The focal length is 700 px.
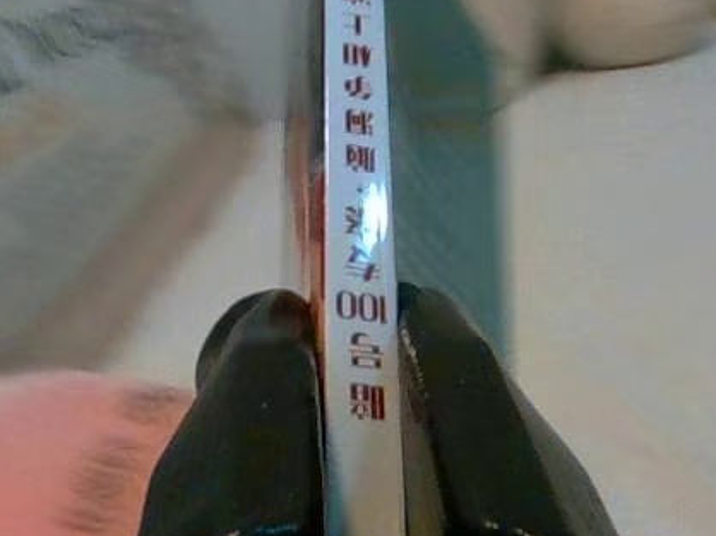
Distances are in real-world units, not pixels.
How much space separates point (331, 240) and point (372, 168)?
11 millimetres

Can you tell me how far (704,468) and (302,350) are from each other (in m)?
0.351

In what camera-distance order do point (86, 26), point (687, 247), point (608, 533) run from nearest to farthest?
1. point (608, 533)
2. point (687, 247)
3. point (86, 26)

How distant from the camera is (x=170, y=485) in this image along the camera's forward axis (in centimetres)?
6.3

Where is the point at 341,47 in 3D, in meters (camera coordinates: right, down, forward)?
(-0.002, -0.029, 0.093)

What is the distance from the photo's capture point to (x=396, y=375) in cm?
8.1

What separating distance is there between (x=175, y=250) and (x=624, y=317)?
1.668 ft

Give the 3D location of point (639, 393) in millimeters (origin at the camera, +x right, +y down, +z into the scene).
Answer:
(162, 72, 426)

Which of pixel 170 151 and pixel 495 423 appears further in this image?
pixel 170 151

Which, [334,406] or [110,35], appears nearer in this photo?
[334,406]

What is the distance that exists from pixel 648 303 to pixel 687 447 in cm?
14.0

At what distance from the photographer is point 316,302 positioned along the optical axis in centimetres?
8.7

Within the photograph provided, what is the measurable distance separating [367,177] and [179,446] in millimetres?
40

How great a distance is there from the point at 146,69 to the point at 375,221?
3.003ft

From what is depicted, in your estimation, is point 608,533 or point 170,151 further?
point 170,151

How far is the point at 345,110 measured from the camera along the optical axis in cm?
9.0

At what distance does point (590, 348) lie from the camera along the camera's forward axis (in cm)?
47.1

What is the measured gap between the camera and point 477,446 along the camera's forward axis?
2.60 inches

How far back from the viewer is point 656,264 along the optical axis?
0.541m

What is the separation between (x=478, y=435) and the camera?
0.219 feet

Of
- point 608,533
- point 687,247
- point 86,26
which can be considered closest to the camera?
point 608,533

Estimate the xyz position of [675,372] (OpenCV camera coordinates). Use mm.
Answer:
(186, 61, 435)

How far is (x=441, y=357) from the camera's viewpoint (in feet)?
0.251
